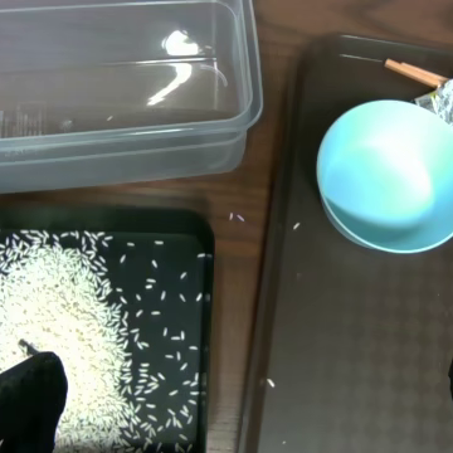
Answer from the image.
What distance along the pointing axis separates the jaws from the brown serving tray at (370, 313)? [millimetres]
189 mm.

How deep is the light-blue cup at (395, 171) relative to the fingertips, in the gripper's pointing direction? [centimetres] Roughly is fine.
26 cm.

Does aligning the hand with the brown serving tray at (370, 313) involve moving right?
Yes.

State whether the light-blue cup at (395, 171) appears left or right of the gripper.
Right.

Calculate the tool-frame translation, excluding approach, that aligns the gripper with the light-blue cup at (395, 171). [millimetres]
115 mm right, 38 mm down.

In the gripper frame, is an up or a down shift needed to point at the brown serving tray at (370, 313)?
Down.

